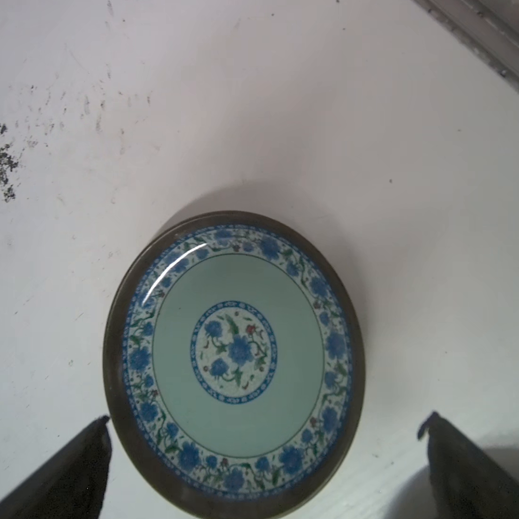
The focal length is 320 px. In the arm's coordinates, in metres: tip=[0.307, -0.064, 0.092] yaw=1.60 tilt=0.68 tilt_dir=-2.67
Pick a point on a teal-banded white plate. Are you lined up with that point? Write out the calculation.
Teal-banded white plate: at (235, 372)
Where the gripper would land if it went straight down: (316, 375)
Offset right in the image ≈ -0.047 m
Offset up in the image ≈ -0.002 m
Image right, in the arm's axes = (cos(yaw), sin(yaw)) = (cos(1.60), sin(1.60)) = (-0.029, 1.000)
Image up, in the arm's axes = (-sin(yaw), cos(yaw)) = (-1.000, -0.029)
Move = offset right × image right + offset up × image up = -0.047 × (-0.029, 1.000) + (-0.002) × (-1.000, -0.029) = (0.003, -0.047) m
New position = tip + move = (0.307, -0.064) + (0.003, -0.047) = (0.310, -0.111) m
Distance to move = √(0.003² + (-0.047)²) = 0.047 m
Lined up (within 0.02 m)? 0.047 ≥ 0.02, so no
